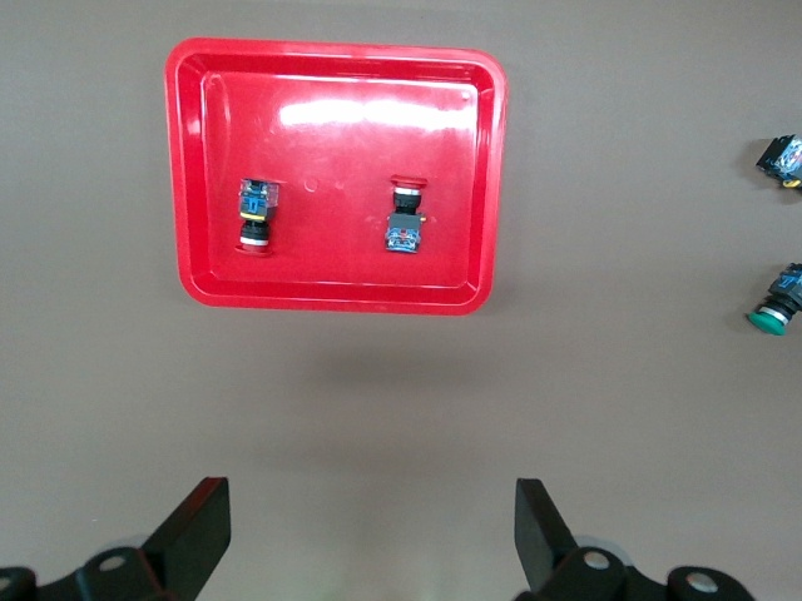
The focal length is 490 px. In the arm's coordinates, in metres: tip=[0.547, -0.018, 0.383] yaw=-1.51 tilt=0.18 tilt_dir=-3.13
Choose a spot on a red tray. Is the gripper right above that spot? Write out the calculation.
Red tray: at (338, 152)
Spot straight below the gripper: (398, 267)
Offset right in the picture ≈ -0.060 m
Offset up in the picture ≈ 0.125 m
Picture right, in the arm's axes = (cos(yaw), sin(yaw)) = (cos(-1.51), sin(-1.51)) = (0.061, -0.998)
Picture up, in the arm's axes = (-sin(yaw), cos(yaw)) = (0.998, 0.061)
Move = offset right * picture right + offset up * picture up = -0.060 * (0.061, -0.998) + 0.125 * (0.998, 0.061) = (0.121, 0.068) m
Target = tip + move = (0.547, -0.018) + (0.121, 0.068) = (0.668, 0.050) m
Distance to move = sqrt(0.121^2 + 0.068^2) = 0.139 m
Lined up (within 0.02 m)? 0.139 >= 0.02, so no
